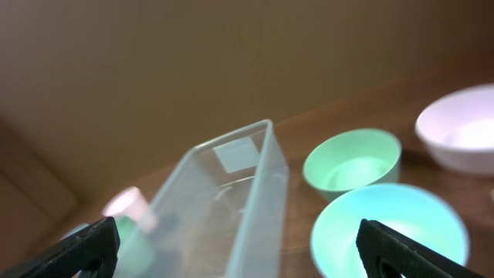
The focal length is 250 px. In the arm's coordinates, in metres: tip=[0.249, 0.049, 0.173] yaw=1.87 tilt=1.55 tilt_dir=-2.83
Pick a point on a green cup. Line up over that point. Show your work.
Green cup: at (352, 162)
Spot straight below the gripper: below the image
Offset right in the image: about 0.082 m
Offset up in the image: about 0.249 m
Image right, in the arm's axes = (cos(yaw), sin(yaw)) = (cos(1.87), sin(1.87)) = (-0.295, 0.956)
Image up, in the arm's axes = (-sin(yaw), cos(yaw)) = (-0.956, -0.295)
Move = offset right * image right + offset up * image up = 0.082 * (-0.295, 0.956) + 0.249 * (-0.956, -0.295) = (-0.262, 0.005) m
Target = tip + move = (0.249, 0.049) + (-0.262, 0.005) = (-0.013, 0.054) m
Distance to move = sqrt((-0.262)^2 + 0.005^2) = 0.262 m
Lined up already (within 0.02 m)? 0.262 >= 0.02, so no
